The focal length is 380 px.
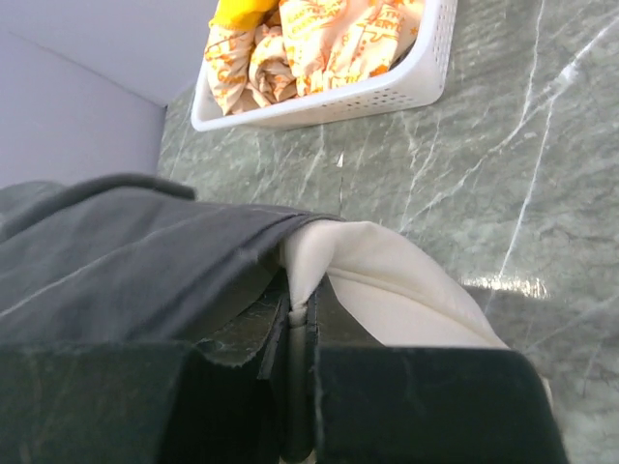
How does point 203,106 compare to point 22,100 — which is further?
point 22,100

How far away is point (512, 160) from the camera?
319mm

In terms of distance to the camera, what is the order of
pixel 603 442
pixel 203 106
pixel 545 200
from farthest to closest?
pixel 203 106 → pixel 545 200 → pixel 603 442

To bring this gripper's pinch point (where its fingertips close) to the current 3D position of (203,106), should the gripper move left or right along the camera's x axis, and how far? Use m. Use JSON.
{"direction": "left", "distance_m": 0.146}

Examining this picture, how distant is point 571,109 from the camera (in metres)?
0.297

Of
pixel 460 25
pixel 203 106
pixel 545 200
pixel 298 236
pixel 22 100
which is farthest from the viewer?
pixel 22 100

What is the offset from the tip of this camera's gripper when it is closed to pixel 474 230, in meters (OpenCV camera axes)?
(0.141, -0.018, 0.178)

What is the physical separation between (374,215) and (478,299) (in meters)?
0.136

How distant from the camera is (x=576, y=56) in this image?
30.3 cm

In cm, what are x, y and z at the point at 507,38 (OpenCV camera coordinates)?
(17.5, -17.7, 34.6)

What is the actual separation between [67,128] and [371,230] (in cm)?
81.3

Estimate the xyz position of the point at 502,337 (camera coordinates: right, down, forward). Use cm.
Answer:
(14.4, 8.4, 29.3)

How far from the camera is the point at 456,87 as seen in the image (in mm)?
370

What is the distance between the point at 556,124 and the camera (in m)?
0.302

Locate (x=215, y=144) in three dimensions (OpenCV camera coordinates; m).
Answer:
(-0.179, -0.150, 0.662)

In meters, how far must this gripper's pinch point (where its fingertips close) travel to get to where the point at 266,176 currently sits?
0.410

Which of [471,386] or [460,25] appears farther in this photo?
[460,25]

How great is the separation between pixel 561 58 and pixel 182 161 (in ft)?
2.057

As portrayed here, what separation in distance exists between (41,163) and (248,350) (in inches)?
32.23

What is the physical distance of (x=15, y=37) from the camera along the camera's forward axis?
697 mm

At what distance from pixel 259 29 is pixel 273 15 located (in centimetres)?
2.1

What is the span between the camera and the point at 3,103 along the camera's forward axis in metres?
0.671

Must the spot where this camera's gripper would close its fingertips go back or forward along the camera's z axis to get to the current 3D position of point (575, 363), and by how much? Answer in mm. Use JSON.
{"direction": "forward", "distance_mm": 110}

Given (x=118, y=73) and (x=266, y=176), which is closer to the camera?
(x=266, y=176)

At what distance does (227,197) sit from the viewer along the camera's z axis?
1.959ft

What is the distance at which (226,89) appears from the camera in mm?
449
